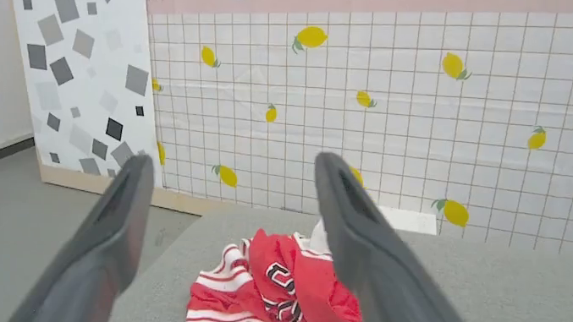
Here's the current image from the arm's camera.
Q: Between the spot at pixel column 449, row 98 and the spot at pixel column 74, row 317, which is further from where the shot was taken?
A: The spot at pixel column 449, row 98.
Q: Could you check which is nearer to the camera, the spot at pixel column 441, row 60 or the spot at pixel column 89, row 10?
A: The spot at pixel column 441, row 60.
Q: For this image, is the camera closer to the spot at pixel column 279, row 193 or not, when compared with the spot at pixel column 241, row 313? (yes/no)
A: No.
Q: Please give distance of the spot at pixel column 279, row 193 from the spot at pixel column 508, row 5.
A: 68.3 cm.
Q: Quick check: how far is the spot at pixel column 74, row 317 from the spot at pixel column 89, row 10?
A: 128.2 cm.
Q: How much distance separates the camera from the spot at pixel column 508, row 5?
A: 87.6 cm.
